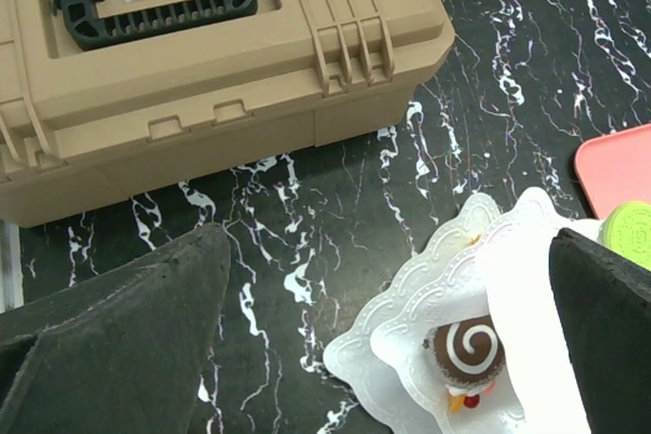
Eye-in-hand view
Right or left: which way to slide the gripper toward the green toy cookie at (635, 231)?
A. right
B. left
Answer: A
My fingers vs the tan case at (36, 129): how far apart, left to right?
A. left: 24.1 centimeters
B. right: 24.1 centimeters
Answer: A
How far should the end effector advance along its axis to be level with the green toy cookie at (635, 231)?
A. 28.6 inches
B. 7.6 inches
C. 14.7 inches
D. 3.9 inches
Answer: D
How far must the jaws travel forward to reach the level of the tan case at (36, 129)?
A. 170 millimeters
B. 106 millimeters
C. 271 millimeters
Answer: A
